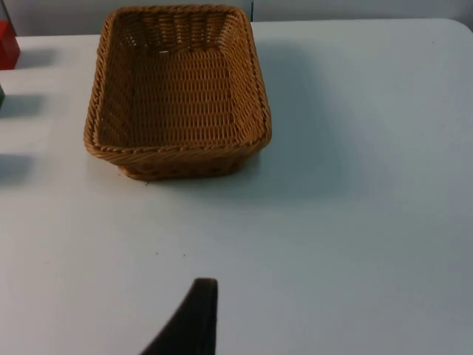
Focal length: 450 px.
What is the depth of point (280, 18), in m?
0.788
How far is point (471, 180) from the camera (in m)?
0.523
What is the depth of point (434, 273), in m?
0.441
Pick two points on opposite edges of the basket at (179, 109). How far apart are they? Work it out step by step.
Physical size ≈ 19.6 cm
Edge pixels: (92, 94), (265, 90)
Size in pixels = √((265 − 92)² + (94 − 90)²) = 173 px
